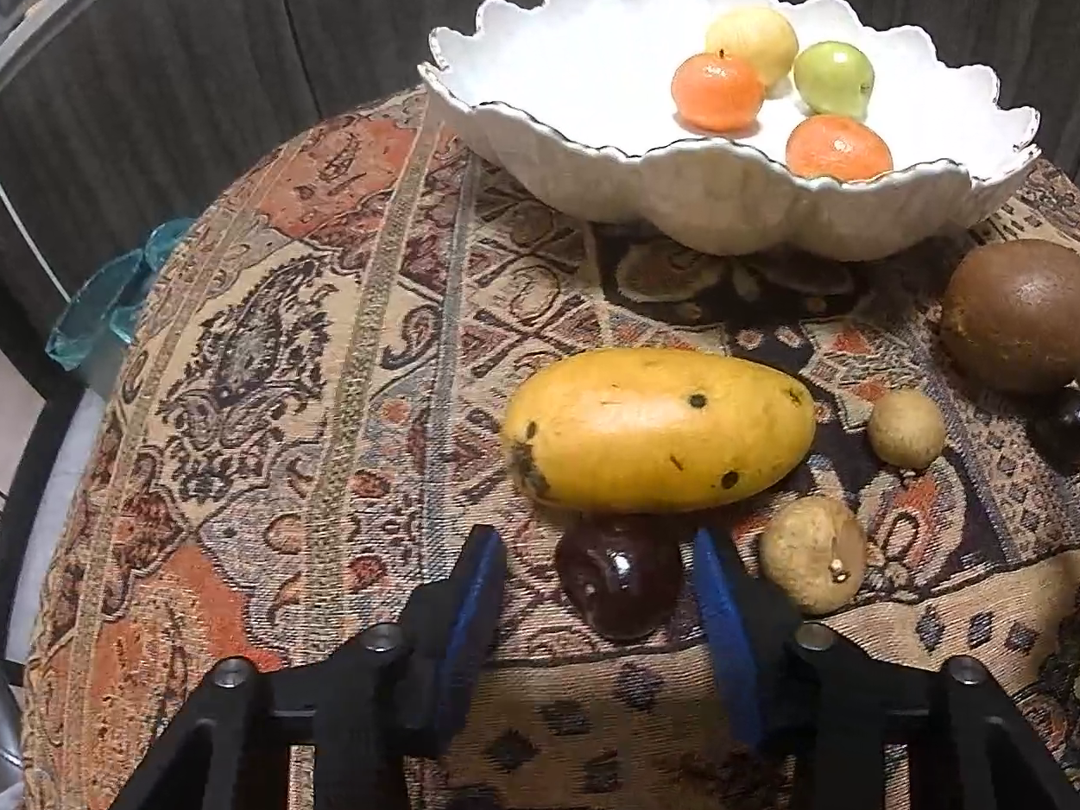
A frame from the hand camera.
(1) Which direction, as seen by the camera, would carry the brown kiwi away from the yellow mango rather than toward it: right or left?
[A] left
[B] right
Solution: B
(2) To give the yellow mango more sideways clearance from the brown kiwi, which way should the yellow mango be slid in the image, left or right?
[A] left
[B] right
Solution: A
